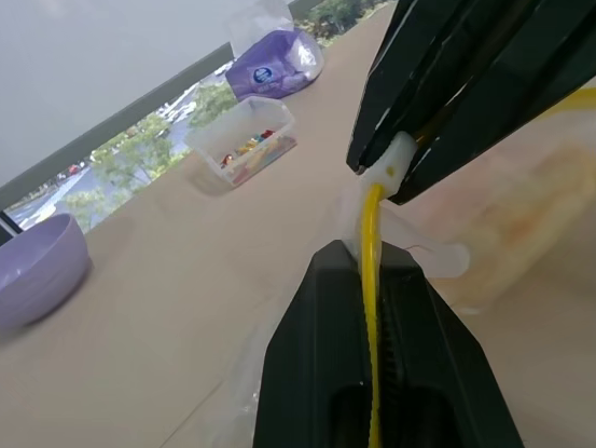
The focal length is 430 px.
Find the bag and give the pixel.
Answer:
(530, 201)

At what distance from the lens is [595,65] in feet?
0.191

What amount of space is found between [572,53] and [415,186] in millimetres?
31

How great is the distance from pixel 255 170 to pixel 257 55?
0.224 metres

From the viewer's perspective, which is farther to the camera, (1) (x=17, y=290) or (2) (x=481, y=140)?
(1) (x=17, y=290)

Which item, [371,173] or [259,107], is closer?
[371,173]

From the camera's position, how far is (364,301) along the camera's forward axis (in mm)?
68

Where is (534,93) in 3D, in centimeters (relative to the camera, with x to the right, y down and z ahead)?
(3.5, -2.0, 6.1)

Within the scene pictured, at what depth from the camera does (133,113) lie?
2.391 feet

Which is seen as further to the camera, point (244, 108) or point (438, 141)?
point (244, 108)

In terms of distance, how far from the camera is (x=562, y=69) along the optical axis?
0.195 feet

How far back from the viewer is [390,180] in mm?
76

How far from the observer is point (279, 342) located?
0.210 feet

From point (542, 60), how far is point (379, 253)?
0.038m

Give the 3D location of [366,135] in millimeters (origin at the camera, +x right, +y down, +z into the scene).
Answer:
(13, -16, 76)

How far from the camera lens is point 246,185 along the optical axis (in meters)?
0.383

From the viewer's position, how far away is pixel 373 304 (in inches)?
2.67

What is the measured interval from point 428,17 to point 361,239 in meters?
0.037
